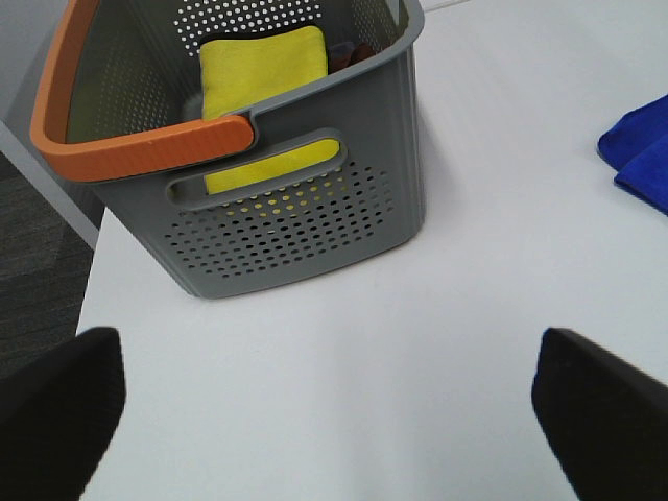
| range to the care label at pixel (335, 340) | No care label in this image. |
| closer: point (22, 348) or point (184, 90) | Point (184, 90). |
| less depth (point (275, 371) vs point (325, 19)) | Point (275, 371). |
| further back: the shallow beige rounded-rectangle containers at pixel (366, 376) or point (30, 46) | Not found. |
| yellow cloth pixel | (262, 68) |
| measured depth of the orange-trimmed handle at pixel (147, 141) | 28.2 cm. |
